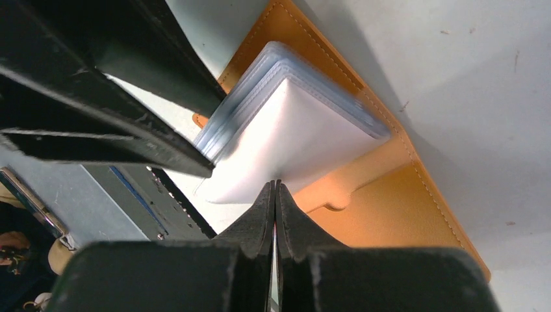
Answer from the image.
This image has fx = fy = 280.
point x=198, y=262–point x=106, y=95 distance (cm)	8.6
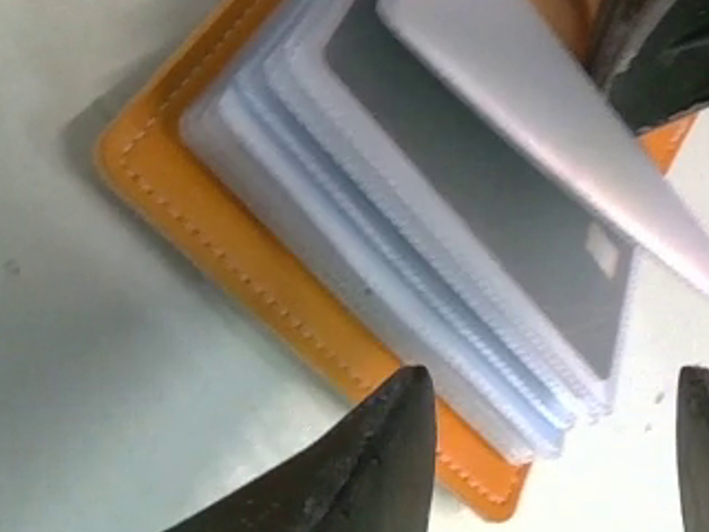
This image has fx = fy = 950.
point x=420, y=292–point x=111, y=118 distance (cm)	5.5
